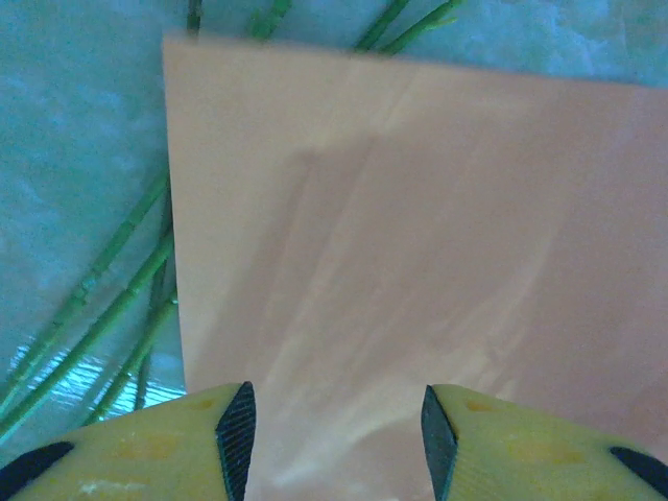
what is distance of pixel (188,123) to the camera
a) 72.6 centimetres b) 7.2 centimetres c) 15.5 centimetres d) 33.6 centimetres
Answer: c) 15.5 centimetres
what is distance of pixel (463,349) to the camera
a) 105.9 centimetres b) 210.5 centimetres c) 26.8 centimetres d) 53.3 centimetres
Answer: c) 26.8 centimetres
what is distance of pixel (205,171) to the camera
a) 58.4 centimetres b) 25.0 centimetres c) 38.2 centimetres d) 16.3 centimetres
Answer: d) 16.3 centimetres
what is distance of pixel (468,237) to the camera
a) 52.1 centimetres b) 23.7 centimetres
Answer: b) 23.7 centimetres
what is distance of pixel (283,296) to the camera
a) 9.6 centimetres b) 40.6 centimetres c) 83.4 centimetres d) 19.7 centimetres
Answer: d) 19.7 centimetres
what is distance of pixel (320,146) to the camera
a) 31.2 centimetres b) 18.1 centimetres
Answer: b) 18.1 centimetres
